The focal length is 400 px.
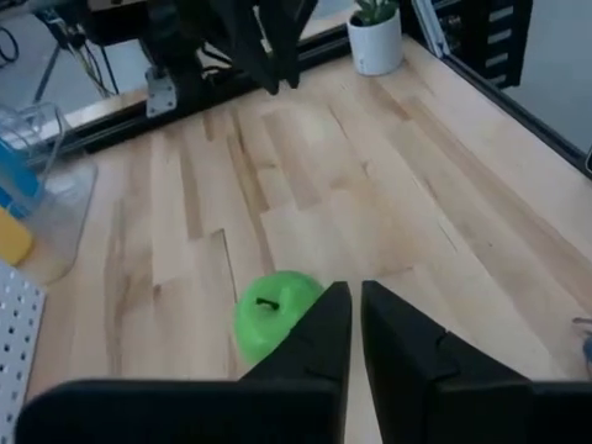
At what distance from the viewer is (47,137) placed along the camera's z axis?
1.978 feet

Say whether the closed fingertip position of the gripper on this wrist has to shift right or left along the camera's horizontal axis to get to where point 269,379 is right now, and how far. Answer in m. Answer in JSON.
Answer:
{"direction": "left", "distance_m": 0.020}

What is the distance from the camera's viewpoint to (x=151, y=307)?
1.366 ft

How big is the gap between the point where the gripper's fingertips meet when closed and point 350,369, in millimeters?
232

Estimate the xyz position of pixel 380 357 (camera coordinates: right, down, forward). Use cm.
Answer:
(1.8, 2.9, 8.3)

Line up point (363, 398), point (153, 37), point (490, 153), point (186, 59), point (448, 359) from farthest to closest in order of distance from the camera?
point (186, 59) > point (153, 37) > point (490, 153) > point (363, 398) > point (448, 359)

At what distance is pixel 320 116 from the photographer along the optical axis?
0.562 m

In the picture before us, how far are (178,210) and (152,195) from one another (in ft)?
0.200

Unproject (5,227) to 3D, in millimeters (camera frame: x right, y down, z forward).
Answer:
(-349, 7, 498)

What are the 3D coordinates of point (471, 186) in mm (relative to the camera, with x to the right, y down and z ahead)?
(182, -36, 404)

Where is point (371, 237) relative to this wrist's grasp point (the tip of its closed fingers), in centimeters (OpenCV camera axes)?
(6.0, -0.5, 28.8)

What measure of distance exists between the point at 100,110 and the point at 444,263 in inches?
26.04

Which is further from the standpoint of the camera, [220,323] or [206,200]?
[206,200]

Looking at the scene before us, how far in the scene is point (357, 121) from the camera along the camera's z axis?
20.86 inches

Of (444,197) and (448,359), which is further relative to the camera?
(444,197)

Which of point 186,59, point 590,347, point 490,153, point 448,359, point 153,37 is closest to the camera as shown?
point 448,359

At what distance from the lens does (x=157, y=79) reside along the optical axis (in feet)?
2.299

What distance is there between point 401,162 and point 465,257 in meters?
0.148

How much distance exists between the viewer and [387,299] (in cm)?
9.1

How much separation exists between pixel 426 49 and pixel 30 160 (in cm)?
59.3

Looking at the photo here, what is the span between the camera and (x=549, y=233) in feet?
1.126

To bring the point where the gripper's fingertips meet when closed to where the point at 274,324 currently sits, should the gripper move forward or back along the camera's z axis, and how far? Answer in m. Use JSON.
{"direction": "forward", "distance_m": 0.179}

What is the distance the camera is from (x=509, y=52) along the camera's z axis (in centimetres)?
71.7

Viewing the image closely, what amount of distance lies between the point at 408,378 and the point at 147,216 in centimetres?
49.7

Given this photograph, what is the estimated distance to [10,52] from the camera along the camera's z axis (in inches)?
161.46

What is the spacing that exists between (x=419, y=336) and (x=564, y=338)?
0.935 feet
